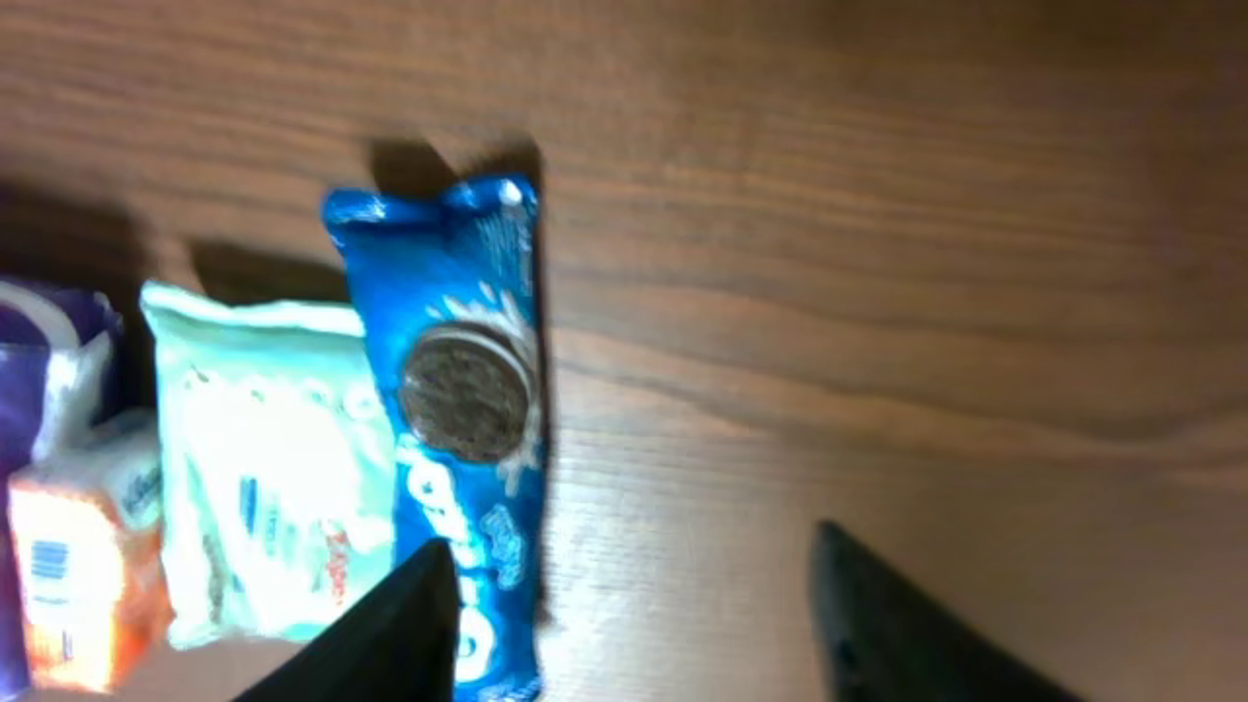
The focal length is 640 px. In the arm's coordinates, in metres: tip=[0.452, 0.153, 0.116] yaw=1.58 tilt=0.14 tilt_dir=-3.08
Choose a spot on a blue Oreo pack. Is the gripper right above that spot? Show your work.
Blue Oreo pack: at (465, 449)
Spot straight below the gripper: (622, 351)
Offset right in the picture ~ -0.044 m
Offset up in the picture ~ -0.019 m
Picture right, in the arm's axes = (cos(yaw), sin(yaw)) = (cos(1.58), sin(1.58)) = (-0.009, 1.000)
Picture up, in the arm's axes = (-sin(yaw), cos(yaw)) = (-1.000, -0.009)
Move = offset right * picture right + offset up * picture up = -0.044 * (-0.009, 1.000) + (-0.019) * (-1.000, -0.009) = (0.019, -0.044) m
Goal = tip + move = (0.452, 0.153) + (0.019, -0.044) = (0.471, 0.109) m
Length of the move = sqrt(0.019**2 + (-0.044)**2) = 0.048 m
Lined up (within 0.02 m)? 0.048 >= 0.02, so no
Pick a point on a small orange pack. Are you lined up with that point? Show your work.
Small orange pack: at (71, 566)
Spot straight below the gripper: (622, 351)
Offset right in the picture ~ -0.159 m
Offset up in the picture ~ -0.053 m
Picture right, in the arm's axes = (cos(yaw), sin(yaw)) = (cos(1.58), sin(1.58)) = (-0.009, 1.000)
Picture up, in the arm's axes = (-sin(yaw), cos(yaw)) = (-1.000, -0.009)
Move = offset right * picture right + offset up * picture up = -0.159 * (-0.009, 1.000) + (-0.053) * (-1.000, -0.009) = (0.054, -0.159) m
Goal = tip + move = (0.452, 0.153) + (0.054, -0.159) = (0.506, -0.006) m
Length of the move = sqrt(0.054**2 + (-0.159)**2) = 0.168 m
Lined up (within 0.02 m)? 0.168 >= 0.02, so no
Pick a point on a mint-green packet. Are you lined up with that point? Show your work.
Mint-green packet: at (256, 468)
Spot straight below the gripper: (622, 351)
Offset right in the picture ~ -0.111 m
Offset up in the picture ~ -0.030 m
Picture right, in the arm's axes = (cos(yaw), sin(yaw)) = (cos(1.58), sin(1.58)) = (-0.009, 1.000)
Picture up, in the arm's axes = (-sin(yaw), cos(yaw)) = (-1.000, -0.009)
Move = offset right * picture right + offset up * picture up = -0.111 * (-0.009, 1.000) + (-0.030) * (-1.000, -0.009) = (0.031, -0.111) m
Goal = tip + move = (0.452, 0.153) + (0.031, -0.111) = (0.483, 0.042) m
Length of the move = sqrt(0.031**2 + (-0.111)**2) = 0.115 m
Lined up (within 0.02 m)? 0.115 >= 0.02, so no
